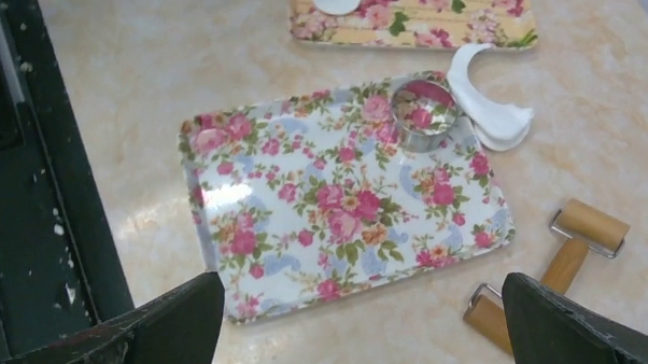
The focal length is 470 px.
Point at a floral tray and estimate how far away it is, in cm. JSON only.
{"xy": [333, 212], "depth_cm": 45.8}
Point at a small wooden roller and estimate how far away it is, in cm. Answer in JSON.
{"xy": [592, 231], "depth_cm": 45.7}
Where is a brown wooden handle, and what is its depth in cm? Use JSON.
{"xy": [567, 263], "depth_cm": 44.3}
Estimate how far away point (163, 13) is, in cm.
51.8
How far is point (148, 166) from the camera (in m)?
0.453
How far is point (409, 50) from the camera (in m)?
0.544
